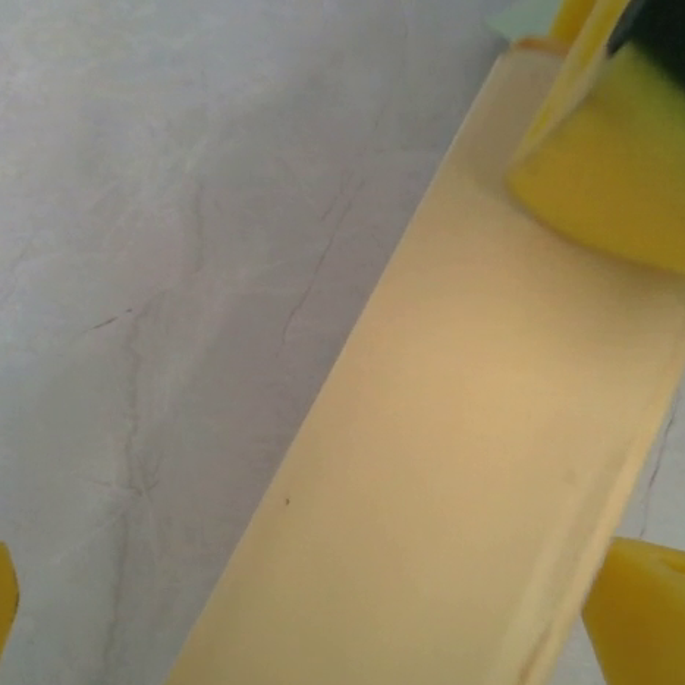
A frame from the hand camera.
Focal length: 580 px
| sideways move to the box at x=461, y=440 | right: 2.4 centimetres |
